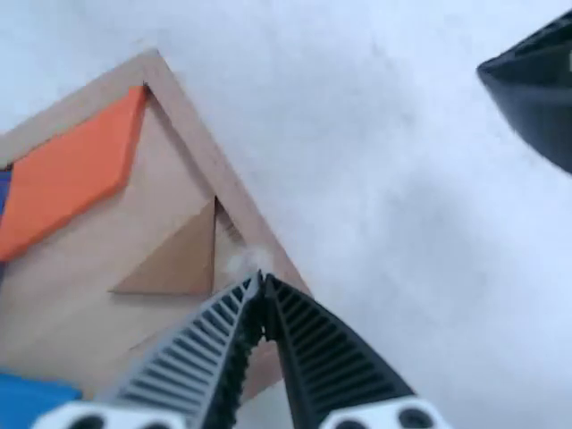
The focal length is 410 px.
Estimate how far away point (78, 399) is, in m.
0.137
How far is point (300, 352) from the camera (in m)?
0.097
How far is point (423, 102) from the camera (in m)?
0.142
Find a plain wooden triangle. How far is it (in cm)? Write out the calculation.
Location: (177, 268)
Opposite edges: (161, 244), (207, 293)
Apparent size = sqrt((207 - 161)^2 + (293 - 244)^2) = 67 px
Physical size: about 2.3 cm
Depth = focal length * physical size / apparent size = 410 * 2.3 / 67 = 14.1 cm
